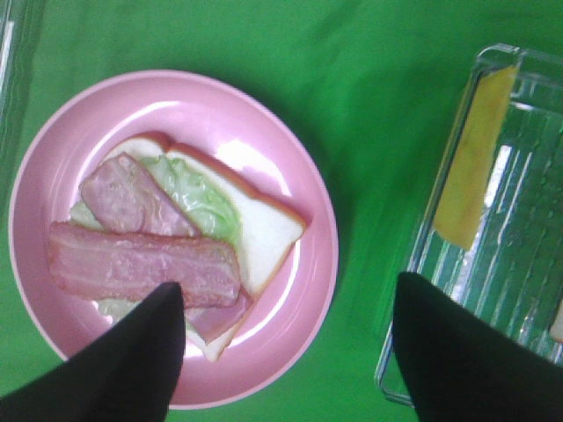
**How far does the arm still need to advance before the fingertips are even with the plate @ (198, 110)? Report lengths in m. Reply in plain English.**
Estimated 0.184 m.

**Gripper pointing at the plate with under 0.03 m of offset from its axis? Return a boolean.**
False

